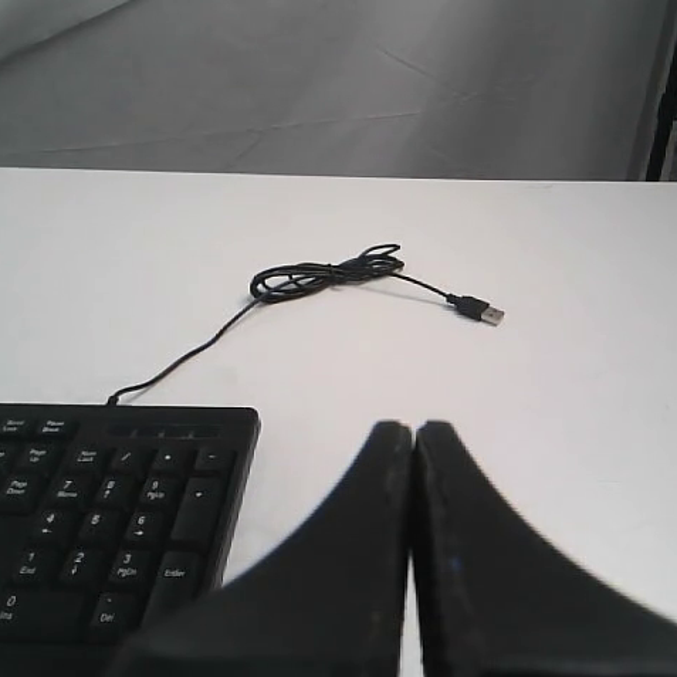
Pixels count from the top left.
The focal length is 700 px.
Should the hand be moved left or right to match up with the keyboard at column 94, row 514?
left

Going 30 centimetres along the direction the fingers point: short of the keyboard at column 94, row 514 still?
No.

Robot, how far up or down in your own frame do you need to shift to line up with the keyboard at column 94, row 514 in cm? Round it.
down: 11

